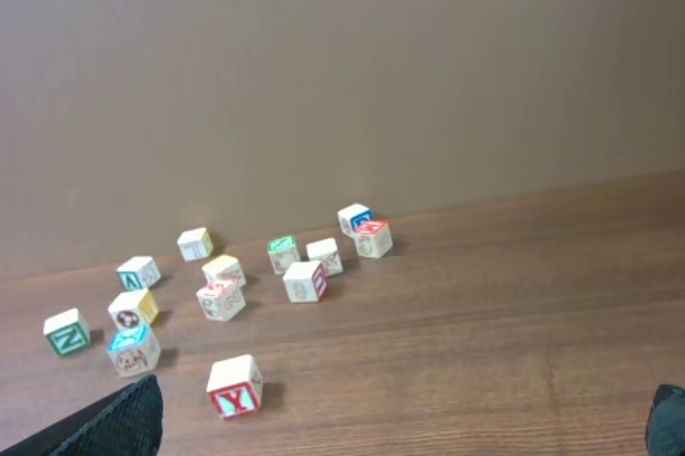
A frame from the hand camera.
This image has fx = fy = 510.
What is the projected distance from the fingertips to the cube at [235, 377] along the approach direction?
0.215 m
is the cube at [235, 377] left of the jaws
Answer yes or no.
yes
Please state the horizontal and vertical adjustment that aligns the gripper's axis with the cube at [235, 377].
left 0.126 m, then down 0.184 m
